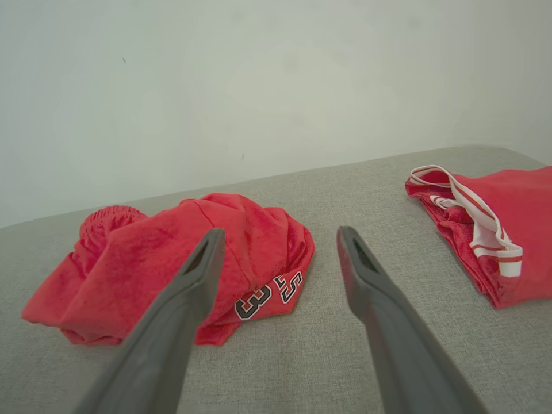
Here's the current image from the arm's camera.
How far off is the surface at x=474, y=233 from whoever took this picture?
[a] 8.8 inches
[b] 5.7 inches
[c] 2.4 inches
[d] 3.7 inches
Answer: a
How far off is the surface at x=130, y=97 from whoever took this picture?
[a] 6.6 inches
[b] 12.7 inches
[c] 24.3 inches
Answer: c
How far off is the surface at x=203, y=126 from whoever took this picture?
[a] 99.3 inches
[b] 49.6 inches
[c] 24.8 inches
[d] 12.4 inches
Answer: c
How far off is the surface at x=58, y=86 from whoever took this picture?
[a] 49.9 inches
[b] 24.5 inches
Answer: b
